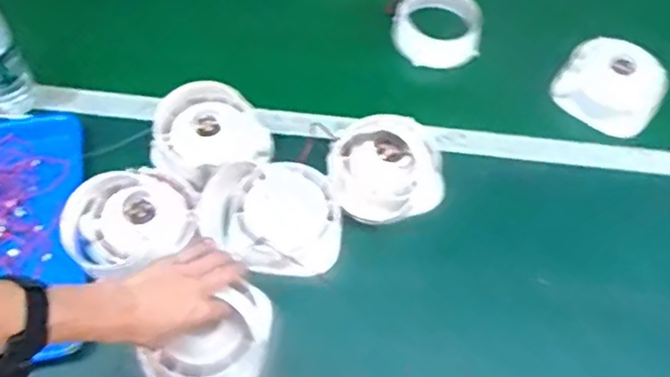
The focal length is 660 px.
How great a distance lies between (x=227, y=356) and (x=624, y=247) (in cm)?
59.5

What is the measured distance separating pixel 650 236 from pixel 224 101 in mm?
633

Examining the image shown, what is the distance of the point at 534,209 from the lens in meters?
0.95

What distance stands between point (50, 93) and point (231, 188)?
1.038 ft

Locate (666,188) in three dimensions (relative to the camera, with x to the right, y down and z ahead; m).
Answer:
(0.465, -0.001, 0.931)

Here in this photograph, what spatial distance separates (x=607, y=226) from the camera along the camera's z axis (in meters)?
0.96

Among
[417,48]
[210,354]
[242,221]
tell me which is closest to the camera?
[210,354]

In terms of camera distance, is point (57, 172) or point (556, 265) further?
point (556, 265)

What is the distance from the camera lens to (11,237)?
0.82 m

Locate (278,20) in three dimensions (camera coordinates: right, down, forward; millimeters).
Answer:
(-103, -307, 1208)

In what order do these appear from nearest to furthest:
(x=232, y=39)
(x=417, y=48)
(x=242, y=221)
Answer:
(x=242, y=221)
(x=417, y=48)
(x=232, y=39)

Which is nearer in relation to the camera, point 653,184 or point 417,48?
point 653,184

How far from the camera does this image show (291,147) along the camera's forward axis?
90.9 centimetres

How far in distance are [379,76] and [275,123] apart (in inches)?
14.55

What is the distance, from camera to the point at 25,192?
0.85 m

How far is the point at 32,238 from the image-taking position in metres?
0.82

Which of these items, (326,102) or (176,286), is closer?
(176,286)

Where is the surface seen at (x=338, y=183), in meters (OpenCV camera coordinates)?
(0.005, -0.006, 0.839)

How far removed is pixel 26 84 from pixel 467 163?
0.62 meters

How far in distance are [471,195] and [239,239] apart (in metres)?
0.33

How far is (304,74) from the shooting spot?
123.2 cm

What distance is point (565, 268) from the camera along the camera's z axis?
973 millimetres

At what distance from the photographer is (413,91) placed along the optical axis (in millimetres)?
1225
